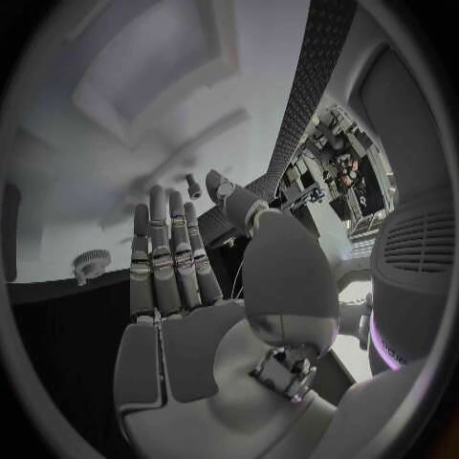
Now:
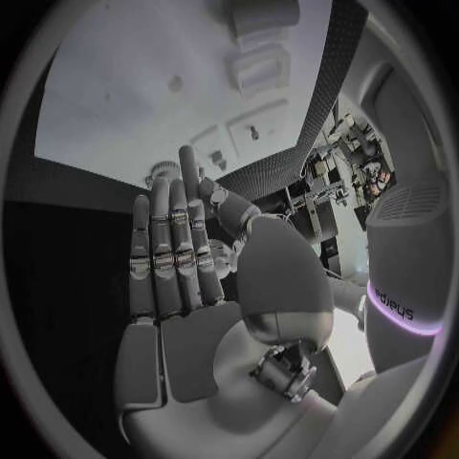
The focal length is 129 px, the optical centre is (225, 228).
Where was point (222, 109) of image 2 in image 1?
[126, 168]
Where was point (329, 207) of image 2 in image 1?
[307, 212]
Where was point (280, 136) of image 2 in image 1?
[245, 168]
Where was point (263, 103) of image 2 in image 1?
[202, 130]
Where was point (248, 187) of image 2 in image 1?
[216, 226]
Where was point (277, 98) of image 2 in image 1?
[229, 112]
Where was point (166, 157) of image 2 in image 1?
[87, 246]
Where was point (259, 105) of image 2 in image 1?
[196, 136]
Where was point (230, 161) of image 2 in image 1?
hidden
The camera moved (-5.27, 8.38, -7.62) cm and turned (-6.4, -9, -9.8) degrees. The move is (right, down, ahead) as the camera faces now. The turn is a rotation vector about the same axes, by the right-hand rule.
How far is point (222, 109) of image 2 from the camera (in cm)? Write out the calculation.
Same point in image 1: (126, 168)
Lens distortion: too large to triangulate
Depth ~ 16.2 cm
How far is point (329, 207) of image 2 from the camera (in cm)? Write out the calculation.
Same point in image 1: (307, 212)
Lens distortion: too large to triangulate
Depth ~ 121.4 cm
